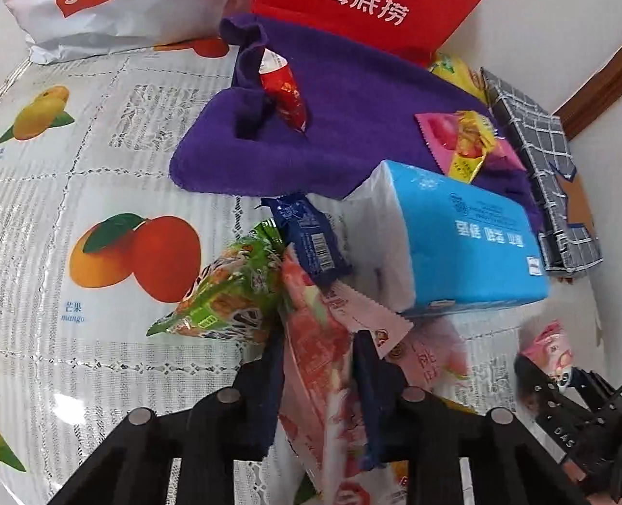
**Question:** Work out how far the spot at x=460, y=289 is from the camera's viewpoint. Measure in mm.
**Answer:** 142

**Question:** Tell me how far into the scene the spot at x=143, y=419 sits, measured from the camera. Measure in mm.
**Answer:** 62

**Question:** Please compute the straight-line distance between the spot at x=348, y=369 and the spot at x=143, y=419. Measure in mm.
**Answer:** 70

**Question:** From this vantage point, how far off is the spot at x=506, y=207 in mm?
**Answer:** 192

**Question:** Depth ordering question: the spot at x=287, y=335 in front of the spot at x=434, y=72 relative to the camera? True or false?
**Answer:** true

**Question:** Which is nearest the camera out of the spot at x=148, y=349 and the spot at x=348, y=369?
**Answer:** spot at x=348, y=369

